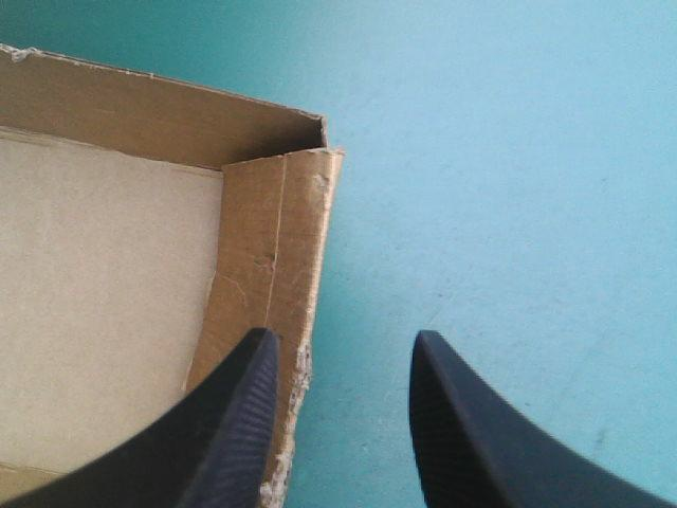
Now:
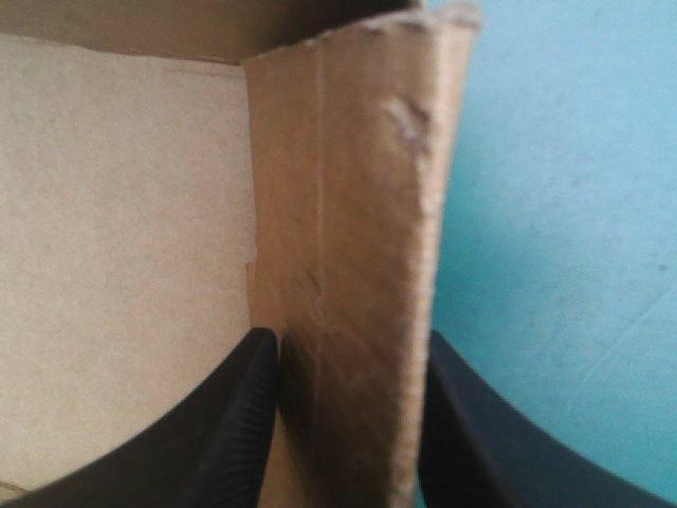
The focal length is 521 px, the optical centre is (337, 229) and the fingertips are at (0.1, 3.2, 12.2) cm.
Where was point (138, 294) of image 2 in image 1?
[130, 309]
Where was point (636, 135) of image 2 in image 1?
[428, 224]
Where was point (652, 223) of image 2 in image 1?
[434, 271]
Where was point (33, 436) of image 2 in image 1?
[24, 419]
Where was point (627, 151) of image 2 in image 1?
[423, 232]
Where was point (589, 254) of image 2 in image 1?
[404, 287]
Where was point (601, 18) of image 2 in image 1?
[410, 165]
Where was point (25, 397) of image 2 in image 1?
[26, 387]
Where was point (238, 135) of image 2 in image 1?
[213, 210]
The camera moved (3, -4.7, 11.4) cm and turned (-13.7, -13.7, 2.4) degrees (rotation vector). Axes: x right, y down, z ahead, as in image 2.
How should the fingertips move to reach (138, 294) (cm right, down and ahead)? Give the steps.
Same point in image 1: (130, 309)
Lens distortion: small
Without the rotation = (130, 309) rotated by (13.7, 13.7, -2.4) degrees = (266, 188)
Shift in x = 266 - 138 = 128 px
Pixels from centre = 266 - 337 = -71 px
Depth = (focal length · move right - pixels from centre · move ahead) / shift = (521 · 3 - (-71) · 11.4) / 128 = (1563 - (-809.4)) / 128 = 2372.4 / 128 = 18.5 cm
Right of the camera = (x - centre x) · depth / focal length = (138 - 337) · 18.5 / 521 = -7.1 cm
Down from the camera = (y - centre y) · depth / focal length = (294 - 229) · 18.5 / 521 = 2.3 cm
Offset = (right, down, depth) - fingertips = (-7.1, 2.3, 18.5) - (0.1, 3.2, 12.2) = (-7.2, -0.9, 6.3) cm
Would the fingertips close on that exact spot? no
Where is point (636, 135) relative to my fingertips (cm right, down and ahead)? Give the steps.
Same point in image 1: (428, 224)
Lens distortion: small
Without the rotation = (428, 224) rotated by (13.7, 13.7, -2.4) degrees = (568, 84)
Shift in x = 568 - 636 = -68 px
Pixels from centre = 568 - 337 = 231 px
Depth = (focal length · move right - pixels from centre · move ahead) / shift = (521 · 3 - 231 · 11.4) / (-68) = (1563 - 2633.4) / (-68) = -1070.4 / (-68) = 15.7 cm
Right of the camera = (x - centre x) · depth / focal length = (636 - 337) · 15.7 / 521 = 9.0 cm
Down from the camera = (y - centre y) · depth / focal length = (135 - 229) · 15.7 / 521 = -2.8 cm
Offset = (right, down, depth) - fingertips = (9.0, -2.8, 15.7) - (0.1, 3.2, 12.2) = (8.9, -6.0, 3.5) cm
Would the fingertips close on that exact spot? no
